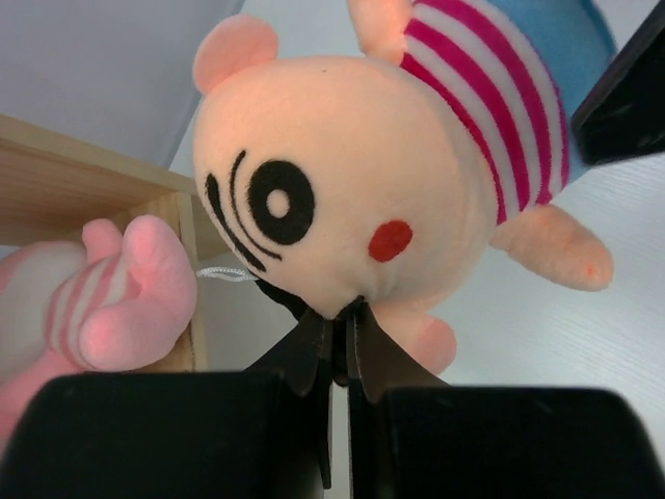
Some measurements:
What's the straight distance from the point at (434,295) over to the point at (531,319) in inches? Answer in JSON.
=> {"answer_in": 12.0}
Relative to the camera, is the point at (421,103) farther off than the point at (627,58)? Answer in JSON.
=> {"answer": true}
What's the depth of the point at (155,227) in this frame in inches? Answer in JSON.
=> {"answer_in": 9.8}
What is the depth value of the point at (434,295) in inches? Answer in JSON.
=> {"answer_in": 5.4}
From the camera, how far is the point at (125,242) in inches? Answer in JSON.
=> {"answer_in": 9.7}
